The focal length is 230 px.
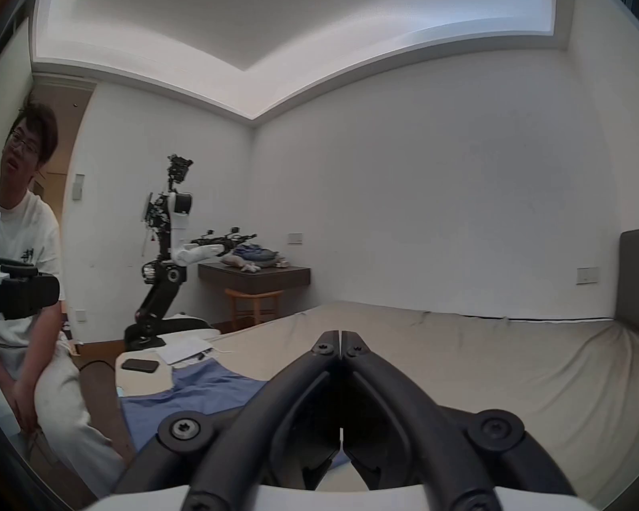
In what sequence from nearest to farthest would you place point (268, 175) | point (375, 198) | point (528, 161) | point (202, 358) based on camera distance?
point (202, 358) → point (528, 161) → point (375, 198) → point (268, 175)

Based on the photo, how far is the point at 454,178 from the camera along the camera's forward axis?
1.17 metres

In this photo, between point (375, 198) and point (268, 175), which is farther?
point (268, 175)

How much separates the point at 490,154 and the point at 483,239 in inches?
20.66

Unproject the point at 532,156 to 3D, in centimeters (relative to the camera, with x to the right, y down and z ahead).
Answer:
(124.0, -55.8, 83.2)

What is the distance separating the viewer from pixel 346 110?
1.62 m

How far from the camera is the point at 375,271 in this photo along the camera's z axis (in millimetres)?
1542

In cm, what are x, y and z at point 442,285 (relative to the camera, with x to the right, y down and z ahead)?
(74.8, 19.7, 125.3)

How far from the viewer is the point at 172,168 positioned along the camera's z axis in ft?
4.25

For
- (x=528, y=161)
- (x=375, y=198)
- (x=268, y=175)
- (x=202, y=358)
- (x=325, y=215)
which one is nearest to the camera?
(x=202, y=358)

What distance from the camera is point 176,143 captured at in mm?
1757

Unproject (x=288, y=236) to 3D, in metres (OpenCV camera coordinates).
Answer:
(-0.285, -0.175, 2.059)

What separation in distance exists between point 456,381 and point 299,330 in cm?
75.4

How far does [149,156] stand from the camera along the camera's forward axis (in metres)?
1.57

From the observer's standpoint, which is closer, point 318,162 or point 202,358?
point 202,358

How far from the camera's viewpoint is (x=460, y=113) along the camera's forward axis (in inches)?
42.78

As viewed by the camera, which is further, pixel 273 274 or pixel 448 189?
pixel 273 274

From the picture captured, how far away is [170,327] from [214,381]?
3.400 feet

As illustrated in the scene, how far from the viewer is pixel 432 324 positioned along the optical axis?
1088mm

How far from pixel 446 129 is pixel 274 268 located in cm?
162.1

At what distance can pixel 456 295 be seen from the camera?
1199 mm

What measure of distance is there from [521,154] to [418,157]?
2.245 feet

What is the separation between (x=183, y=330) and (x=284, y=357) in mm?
1064
